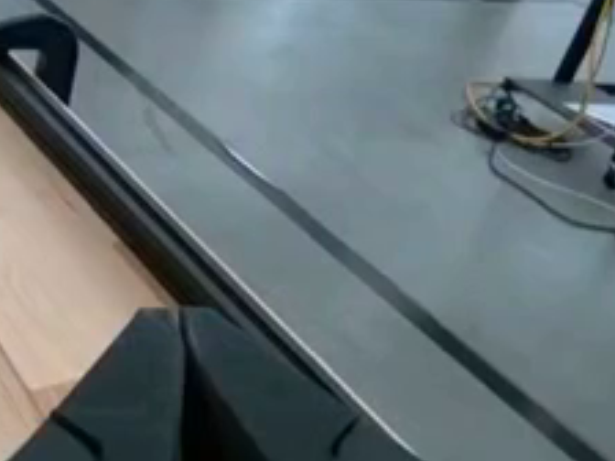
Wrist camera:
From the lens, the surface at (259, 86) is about 308.8 centimeters away.
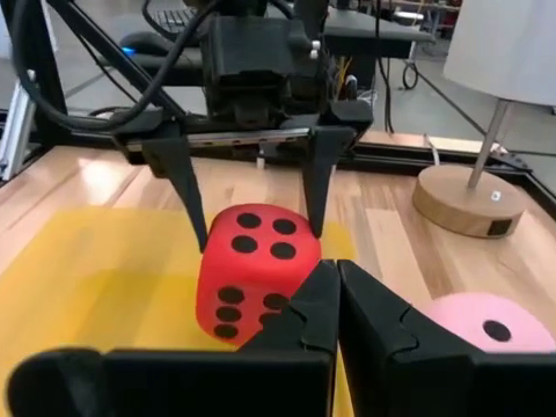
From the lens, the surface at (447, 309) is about 24.3 centimeters away.
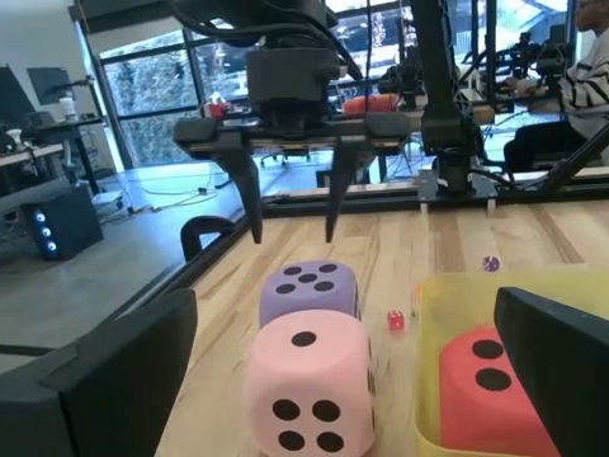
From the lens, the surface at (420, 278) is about 49.2 centimeters away.
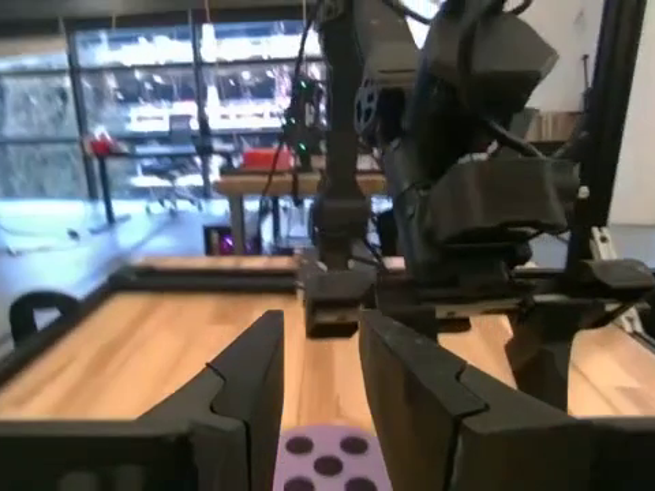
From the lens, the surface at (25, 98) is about 432.9 centimeters away.
